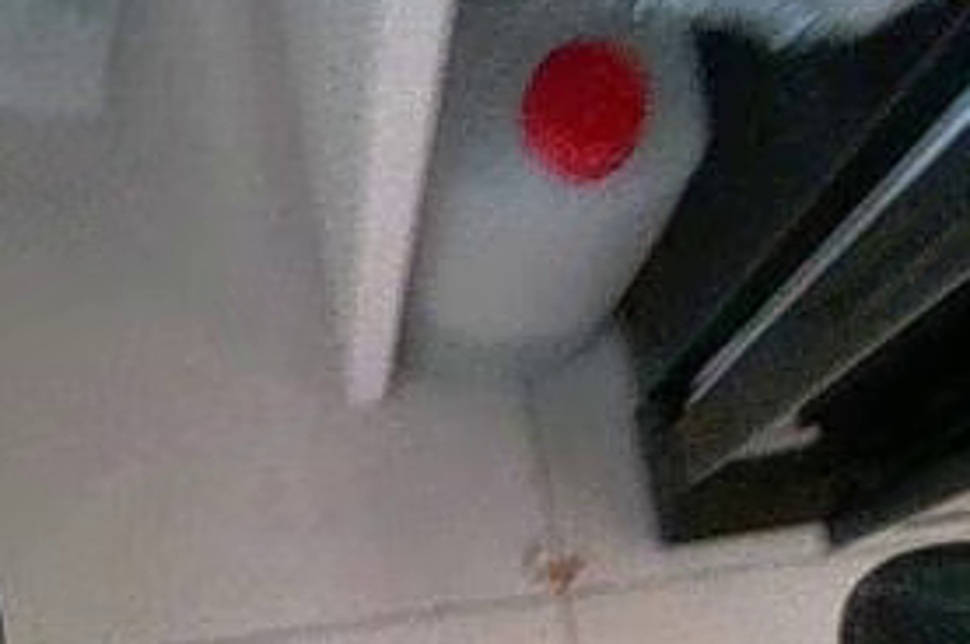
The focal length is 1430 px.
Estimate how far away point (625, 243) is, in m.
0.533
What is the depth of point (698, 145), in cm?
49.5
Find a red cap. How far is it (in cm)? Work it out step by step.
Pixel: (579, 110)
Edges: (584, 40), (584, 183)
Span in pixels = 183 - 40 = 143 px
Actual span: about 4.6 cm
Distance from the camera = focal length * actual span / span in pixels = 1430 * 4.6 / 143 = 46.0 cm
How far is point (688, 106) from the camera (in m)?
0.484
